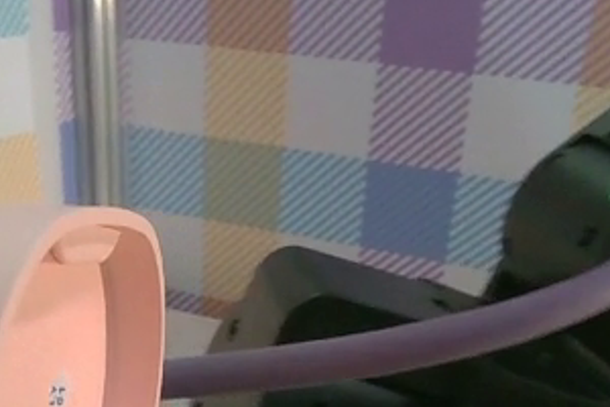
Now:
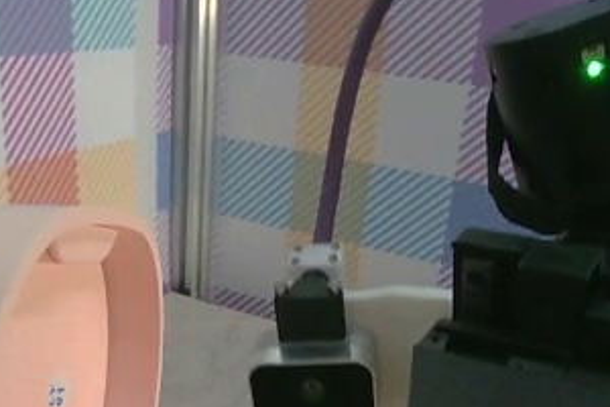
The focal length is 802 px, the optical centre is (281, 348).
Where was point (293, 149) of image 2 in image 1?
[202, 136]
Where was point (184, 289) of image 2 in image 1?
hidden
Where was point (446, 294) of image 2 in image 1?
moved
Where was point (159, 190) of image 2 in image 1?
[65, 183]
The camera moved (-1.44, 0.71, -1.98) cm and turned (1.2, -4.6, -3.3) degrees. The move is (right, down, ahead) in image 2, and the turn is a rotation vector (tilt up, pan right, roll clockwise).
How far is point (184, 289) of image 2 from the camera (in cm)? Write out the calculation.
In image 1: hidden, so can't triangulate
Estimated depth ≈ 94.6 cm
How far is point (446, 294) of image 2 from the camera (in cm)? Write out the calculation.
In image 1: it moved, so can't triangulate
Estimated depth ≈ 25.8 cm
